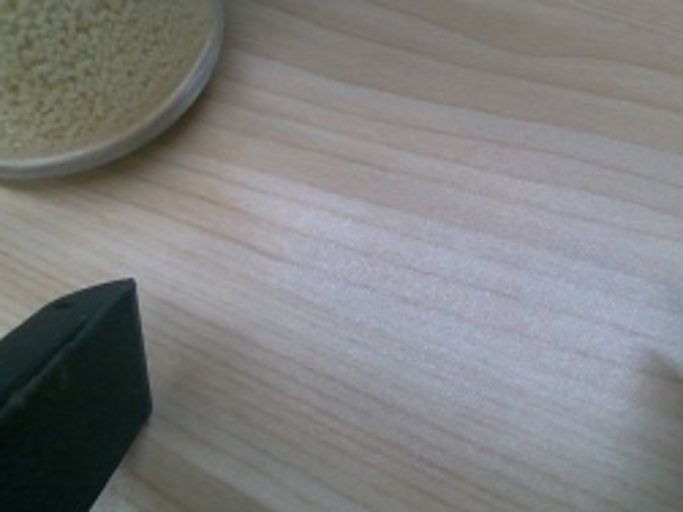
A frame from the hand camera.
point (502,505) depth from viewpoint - 11.1 cm
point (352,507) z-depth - 11.3 cm
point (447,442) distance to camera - 11.7 cm
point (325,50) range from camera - 16.3 cm
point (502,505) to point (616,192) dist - 7.6 cm
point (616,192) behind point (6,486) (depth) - 7.6 cm
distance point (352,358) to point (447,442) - 2.6 cm
